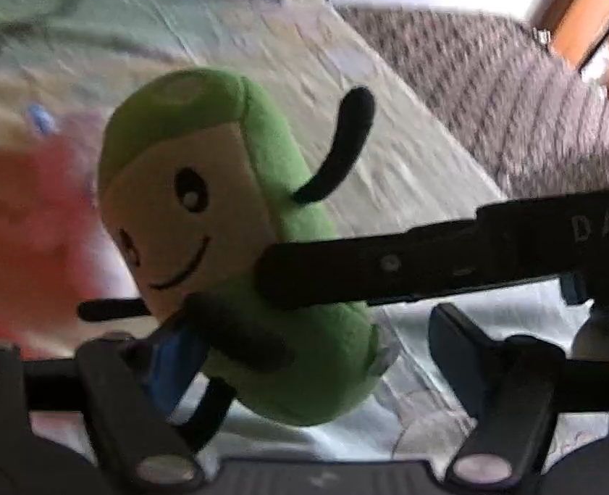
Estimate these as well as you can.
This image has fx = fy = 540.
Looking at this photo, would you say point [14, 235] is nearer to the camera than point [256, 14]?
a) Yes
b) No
a)
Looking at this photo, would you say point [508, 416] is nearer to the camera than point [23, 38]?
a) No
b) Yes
b)
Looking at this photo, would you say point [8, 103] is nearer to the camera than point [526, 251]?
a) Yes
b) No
b)
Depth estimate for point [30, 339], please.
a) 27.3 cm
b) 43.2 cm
a)
